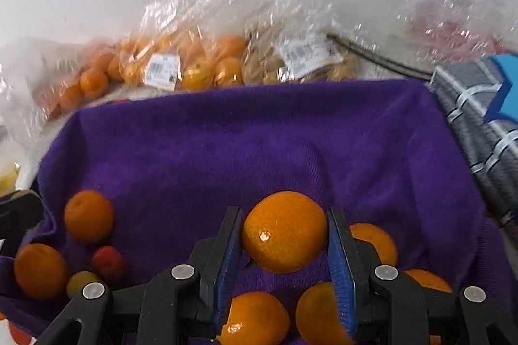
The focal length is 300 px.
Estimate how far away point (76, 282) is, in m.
0.14
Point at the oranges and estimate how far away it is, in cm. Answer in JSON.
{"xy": [255, 322], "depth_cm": 11.5}
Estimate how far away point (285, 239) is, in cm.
10.0
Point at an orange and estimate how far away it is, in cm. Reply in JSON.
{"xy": [285, 230], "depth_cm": 10.2}
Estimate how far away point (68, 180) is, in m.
0.21
